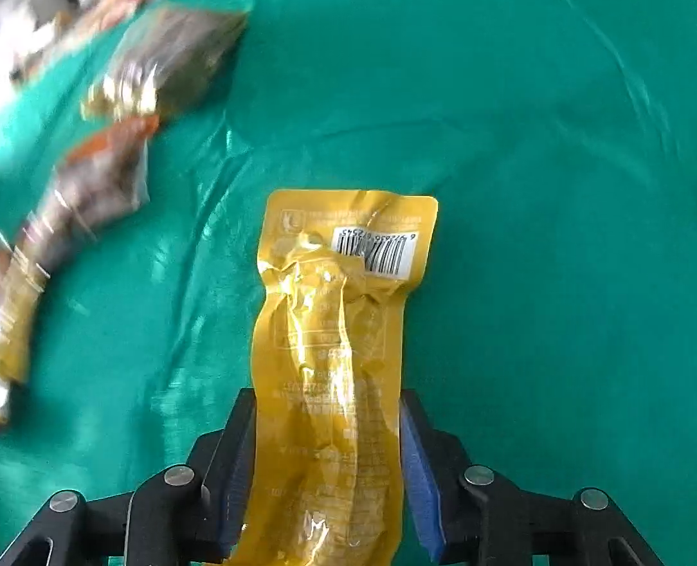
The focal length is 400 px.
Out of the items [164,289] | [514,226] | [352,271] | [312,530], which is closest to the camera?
[312,530]

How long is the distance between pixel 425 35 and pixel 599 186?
0.471 ft

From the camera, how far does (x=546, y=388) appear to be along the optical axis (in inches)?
4.84

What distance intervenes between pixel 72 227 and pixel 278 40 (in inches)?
7.43

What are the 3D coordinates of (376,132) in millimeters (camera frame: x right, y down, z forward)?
(14, -74, 185)

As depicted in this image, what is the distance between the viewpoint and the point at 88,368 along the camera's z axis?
0.168 metres

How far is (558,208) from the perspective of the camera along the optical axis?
5.84 inches

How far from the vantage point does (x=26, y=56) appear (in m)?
0.684

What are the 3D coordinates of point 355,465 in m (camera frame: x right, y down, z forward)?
(0.002, 0.050, 0.100)

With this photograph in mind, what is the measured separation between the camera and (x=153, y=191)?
20.6 centimetres

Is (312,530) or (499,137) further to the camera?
(499,137)

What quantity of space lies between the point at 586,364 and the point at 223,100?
243 millimetres

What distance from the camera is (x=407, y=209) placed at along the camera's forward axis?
0.138 metres

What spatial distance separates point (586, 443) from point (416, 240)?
9.4cm

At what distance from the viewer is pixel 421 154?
0.173 m

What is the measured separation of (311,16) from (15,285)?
11.21 inches

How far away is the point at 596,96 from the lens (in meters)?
0.168

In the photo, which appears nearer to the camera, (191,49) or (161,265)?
(161,265)

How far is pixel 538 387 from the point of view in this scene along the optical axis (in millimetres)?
124

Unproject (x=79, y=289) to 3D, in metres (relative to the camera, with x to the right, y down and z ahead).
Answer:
(-0.155, 0.002, 0.191)

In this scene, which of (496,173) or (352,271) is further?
(496,173)

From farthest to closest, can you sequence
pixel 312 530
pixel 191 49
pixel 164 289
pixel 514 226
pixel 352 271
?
pixel 191 49 → pixel 164 289 → pixel 514 226 → pixel 352 271 → pixel 312 530

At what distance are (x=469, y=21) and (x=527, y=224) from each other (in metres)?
0.162
